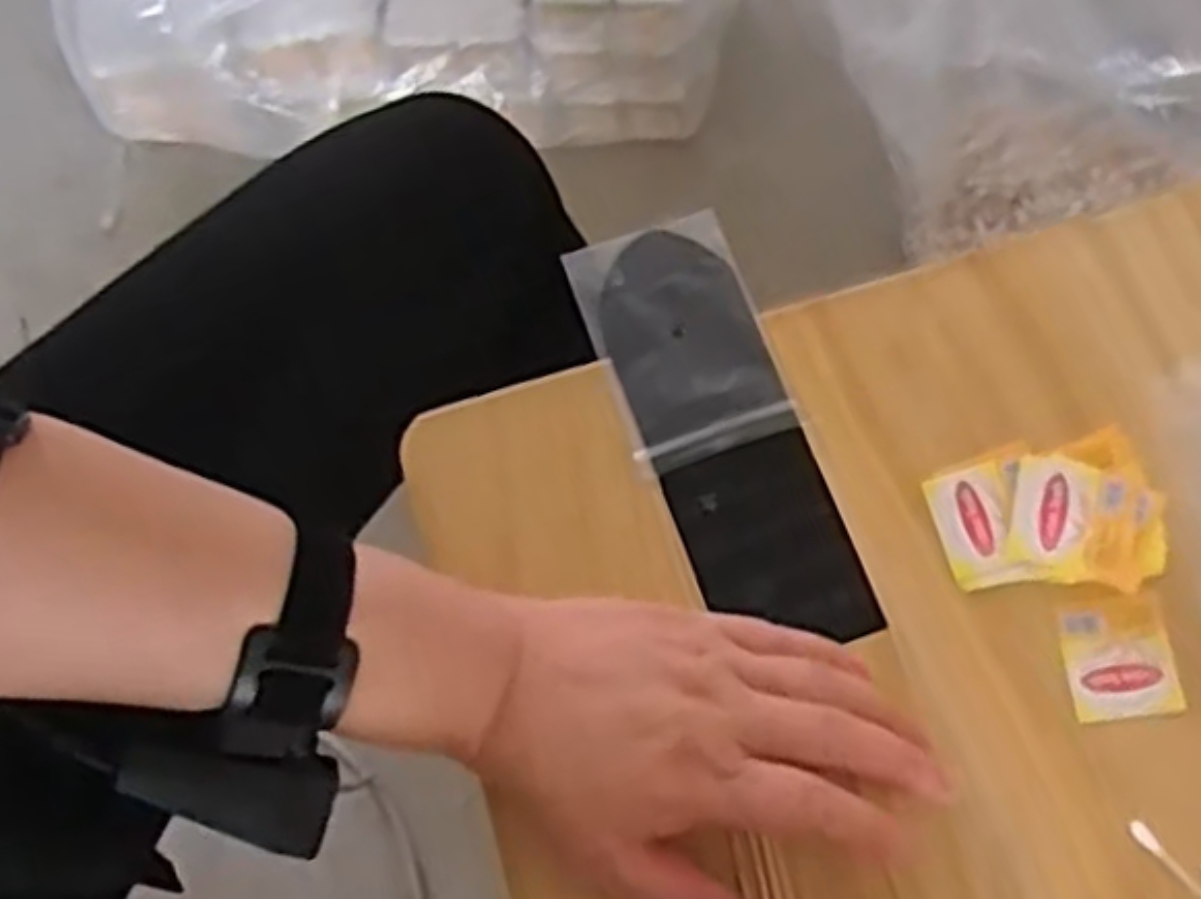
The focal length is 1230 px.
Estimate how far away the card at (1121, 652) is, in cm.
45.2
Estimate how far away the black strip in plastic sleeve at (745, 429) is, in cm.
49.0
